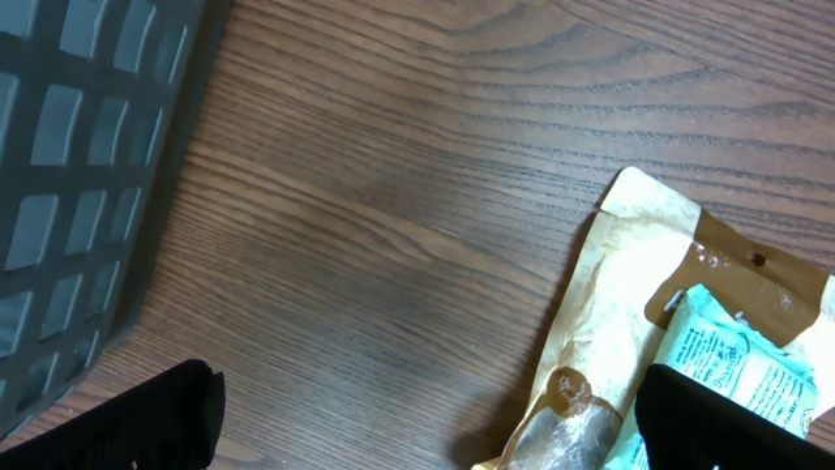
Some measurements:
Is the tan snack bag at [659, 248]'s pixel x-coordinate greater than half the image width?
yes

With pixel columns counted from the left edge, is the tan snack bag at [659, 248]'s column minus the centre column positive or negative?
positive

